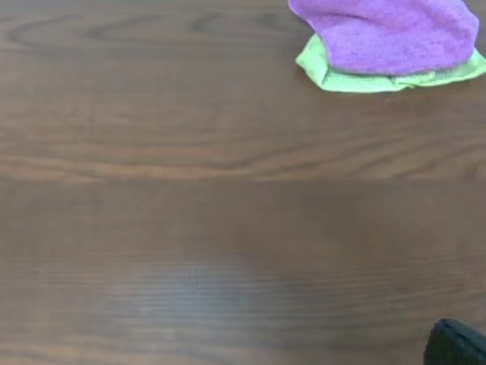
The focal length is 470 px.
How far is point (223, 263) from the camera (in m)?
0.41
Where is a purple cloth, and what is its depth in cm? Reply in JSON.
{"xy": [396, 31], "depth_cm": 54.2}
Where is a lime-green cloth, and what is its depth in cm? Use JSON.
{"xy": [335, 80], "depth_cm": 54.2}
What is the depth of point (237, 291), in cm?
39.1
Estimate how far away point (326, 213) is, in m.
0.44
